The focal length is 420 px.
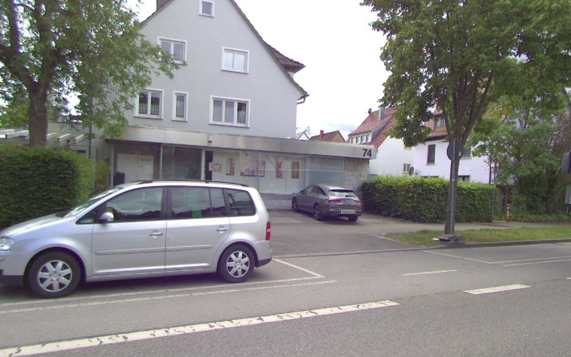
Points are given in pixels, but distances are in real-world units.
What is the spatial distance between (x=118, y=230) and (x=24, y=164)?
24.0ft

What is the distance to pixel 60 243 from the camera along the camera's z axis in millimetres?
5508

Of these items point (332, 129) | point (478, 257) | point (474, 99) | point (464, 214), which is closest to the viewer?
point (478, 257)

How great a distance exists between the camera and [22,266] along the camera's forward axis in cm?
534

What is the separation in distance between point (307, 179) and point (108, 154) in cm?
995

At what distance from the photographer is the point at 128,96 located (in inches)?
799

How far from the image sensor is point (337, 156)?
22.2m

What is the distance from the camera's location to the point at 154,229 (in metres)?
6.16

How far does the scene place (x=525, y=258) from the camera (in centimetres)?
1025

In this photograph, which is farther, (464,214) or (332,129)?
(332,129)

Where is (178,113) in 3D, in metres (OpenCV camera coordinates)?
(-5.50, -3.22, 21.43)

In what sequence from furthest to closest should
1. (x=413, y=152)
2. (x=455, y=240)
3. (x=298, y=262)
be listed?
(x=413, y=152)
(x=455, y=240)
(x=298, y=262)

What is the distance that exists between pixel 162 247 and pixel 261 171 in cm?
1500

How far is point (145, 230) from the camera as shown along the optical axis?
6.08m

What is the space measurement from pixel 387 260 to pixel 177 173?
563 inches

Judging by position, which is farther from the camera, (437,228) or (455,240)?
(437,228)

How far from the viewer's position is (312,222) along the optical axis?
53.1 feet

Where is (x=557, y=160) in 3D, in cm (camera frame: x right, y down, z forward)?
(1493, -92, 2353)

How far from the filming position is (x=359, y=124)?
188 ft

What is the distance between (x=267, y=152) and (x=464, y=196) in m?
9.66

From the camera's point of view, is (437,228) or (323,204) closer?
(437,228)

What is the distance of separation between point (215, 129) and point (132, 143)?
4.22m

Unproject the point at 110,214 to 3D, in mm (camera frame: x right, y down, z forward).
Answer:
(-2624, 521, 6149)
